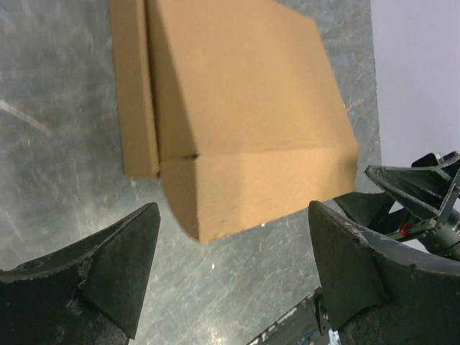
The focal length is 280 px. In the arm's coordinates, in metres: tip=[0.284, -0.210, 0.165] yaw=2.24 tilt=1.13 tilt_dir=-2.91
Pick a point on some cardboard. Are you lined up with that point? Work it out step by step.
Cardboard: pixel (256, 138)
Spot straight below the gripper: (123, 203)
Error right in the picture ≈ 0.064 m
Error up in the picture ≈ 0.052 m
Picture right, in the arm's axes = (cos(yaw), sin(yaw)) = (cos(2.24), sin(2.24)) = (-0.620, 0.784)
Picture up, in the arm's axes = (-sin(yaw), cos(yaw)) = (-0.784, -0.620)
Move = error right * picture right + error up * picture up = 0.064 * (-0.620, 0.784) + 0.052 * (-0.784, -0.620) = (-0.080, 0.018) m
New position = tip + move = (0.284, -0.210) + (-0.080, 0.018) = (0.204, -0.192) m
Distance to move = sqrt((-0.080)^2 + 0.018^2) = 0.082 m
Lined up (within 0.02 m)? 0.082 >= 0.02, so no
